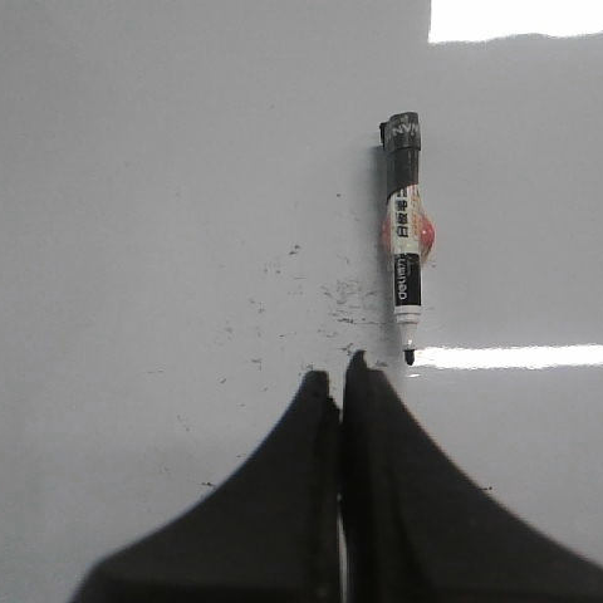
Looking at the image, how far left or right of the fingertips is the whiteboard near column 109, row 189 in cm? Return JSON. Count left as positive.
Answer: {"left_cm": 13.5}
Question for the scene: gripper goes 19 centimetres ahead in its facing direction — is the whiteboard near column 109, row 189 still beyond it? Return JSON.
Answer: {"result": true}
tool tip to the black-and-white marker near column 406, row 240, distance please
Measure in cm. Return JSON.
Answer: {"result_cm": 22.0}
